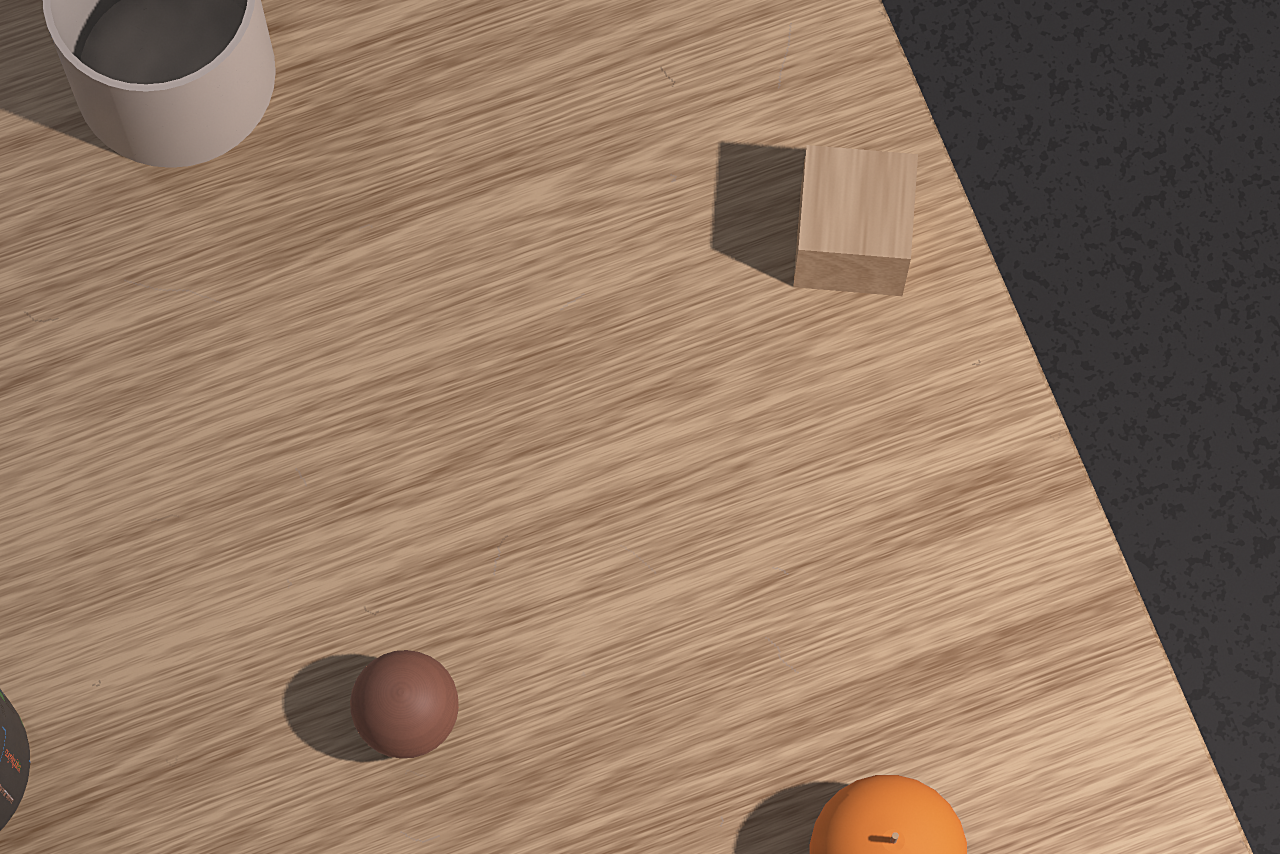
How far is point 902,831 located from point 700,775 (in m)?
0.099

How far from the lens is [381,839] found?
4.517ft

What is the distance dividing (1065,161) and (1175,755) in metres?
0.920

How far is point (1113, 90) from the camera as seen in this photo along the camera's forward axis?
227.0 cm

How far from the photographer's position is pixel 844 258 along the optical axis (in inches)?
55.40

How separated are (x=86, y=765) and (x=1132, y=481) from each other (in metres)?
0.969

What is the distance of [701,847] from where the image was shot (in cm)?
137.6

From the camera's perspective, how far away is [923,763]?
4.549 ft

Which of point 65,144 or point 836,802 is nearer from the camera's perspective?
point 836,802

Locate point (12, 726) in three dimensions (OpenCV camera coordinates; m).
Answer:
(-0.240, 0.115, 1.342)

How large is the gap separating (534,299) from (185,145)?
15.6 cm

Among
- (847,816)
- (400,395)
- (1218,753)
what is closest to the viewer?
(847,816)

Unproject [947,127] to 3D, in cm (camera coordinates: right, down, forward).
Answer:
(19.8, -19.3, 226.2)

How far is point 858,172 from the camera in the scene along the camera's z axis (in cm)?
141.2

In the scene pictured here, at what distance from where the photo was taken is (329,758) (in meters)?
1.386

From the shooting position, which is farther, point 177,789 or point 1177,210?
point 1177,210

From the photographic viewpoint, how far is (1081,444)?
220.0 centimetres

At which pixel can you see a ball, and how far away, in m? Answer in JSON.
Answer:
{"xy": [404, 704], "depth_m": 1.350}
